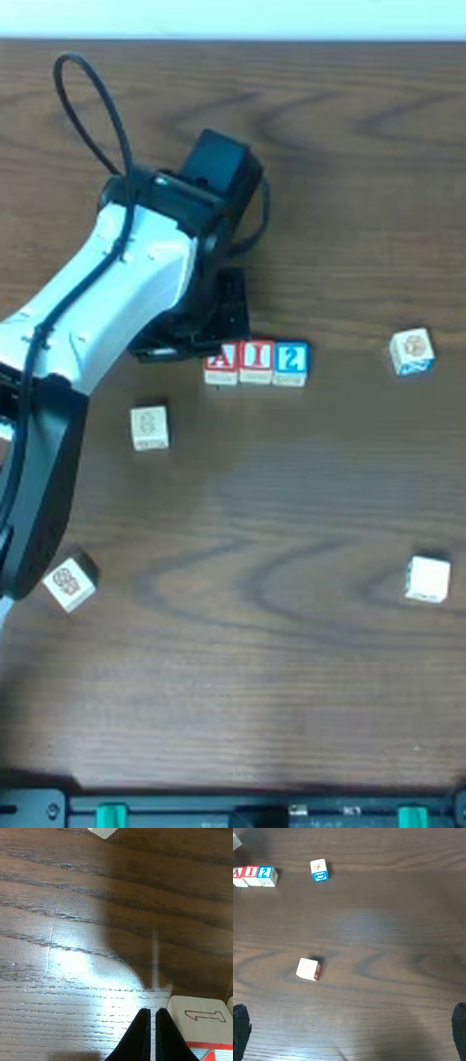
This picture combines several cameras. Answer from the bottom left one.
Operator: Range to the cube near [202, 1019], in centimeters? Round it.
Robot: about 9 cm
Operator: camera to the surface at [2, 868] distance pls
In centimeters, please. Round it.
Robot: about 9 cm
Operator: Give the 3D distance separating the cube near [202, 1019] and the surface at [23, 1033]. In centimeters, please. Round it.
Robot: about 9 cm
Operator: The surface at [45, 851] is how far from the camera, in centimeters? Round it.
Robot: about 9 cm
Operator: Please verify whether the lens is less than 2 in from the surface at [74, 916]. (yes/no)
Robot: no
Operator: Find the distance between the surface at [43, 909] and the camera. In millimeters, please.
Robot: about 95 mm
